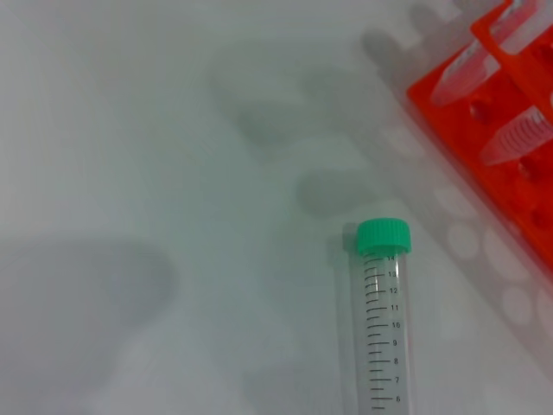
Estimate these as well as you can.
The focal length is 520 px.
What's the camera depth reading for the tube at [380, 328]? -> 0.179 meters
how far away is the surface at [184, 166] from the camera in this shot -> 0.184 meters
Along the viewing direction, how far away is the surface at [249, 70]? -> 0.207 meters
